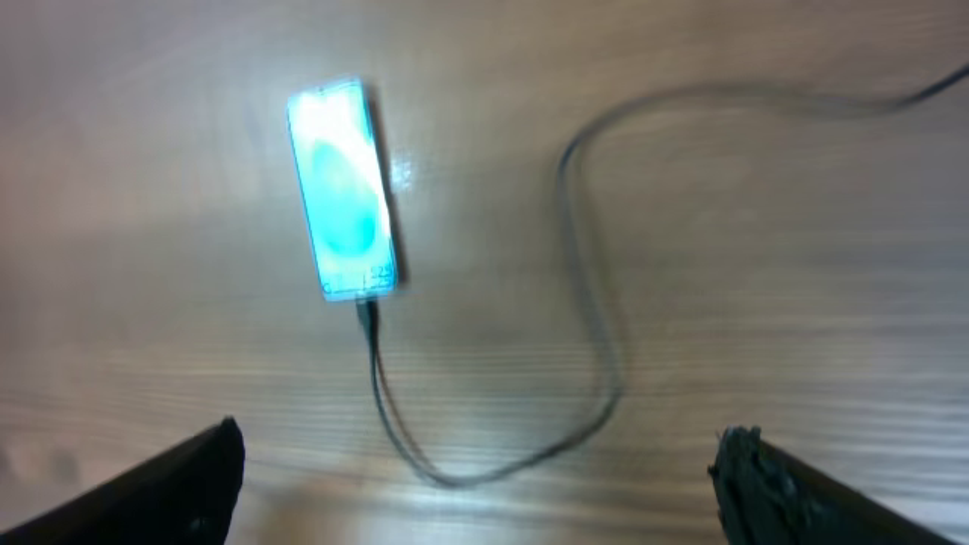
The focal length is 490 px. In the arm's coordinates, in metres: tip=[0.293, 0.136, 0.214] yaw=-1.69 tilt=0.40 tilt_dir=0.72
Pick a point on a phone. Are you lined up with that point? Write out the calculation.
Phone: pixel (327, 111)
Going straight down, the gripper lands at: (590, 270)
Offset right in the picture: about -0.186 m
Offset up in the picture: about 0.104 m
Picture right, in the arm's axes = (cos(yaw), sin(yaw)) = (cos(-1.69), sin(-1.69)) = (-0.119, -0.993)
Picture up, in the arm's axes = (-sin(yaw), cos(yaw)) = (0.993, -0.119)
Move = offset right * picture right + offset up * picture up = -0.186 * (-0.119, -0.993) + 0.104 * (0.993, -0.119) = (0.125, 0.172) m
Target = tip + move = (0.293, 0.136) + (0.125, 0.172) = (0.418, 0.308) m
Length of the move = sqrt(0.125^2 + 0.172^2) = 0.213 m
Lined up (within 0.02 m)? 0.213 >= 0.02, so no
